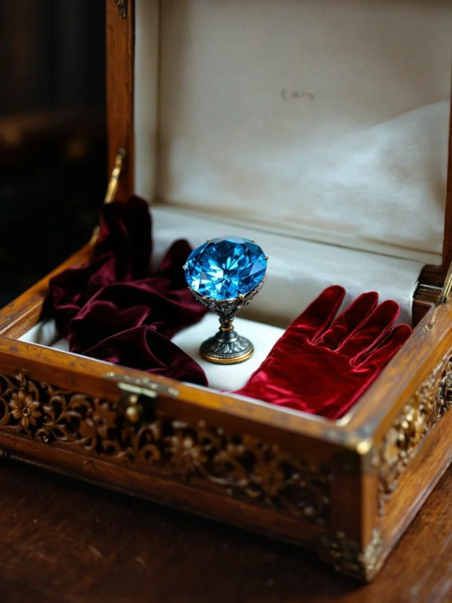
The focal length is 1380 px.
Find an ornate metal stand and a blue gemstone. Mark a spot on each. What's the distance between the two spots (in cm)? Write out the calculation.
Ornate metal stand: pixel (227, 332), depth: about 139.8 cm
Blue gemstone: pixel (225, 267), depth: about 135.2 cm
Difference across the image: about 6.4 cm
Depth difference = 139.8 - 135.2 = 4.6 cm
Total distance = sqrt(difference across the image^2 + depth difference^2) = sqrt(6.4^2 + 4.6^2) = 7.9 cm
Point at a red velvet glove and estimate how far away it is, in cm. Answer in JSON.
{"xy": [329, 354], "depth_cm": 134.2}
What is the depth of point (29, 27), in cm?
190.4
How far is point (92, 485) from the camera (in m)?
1.299
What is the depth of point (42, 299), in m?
1.410
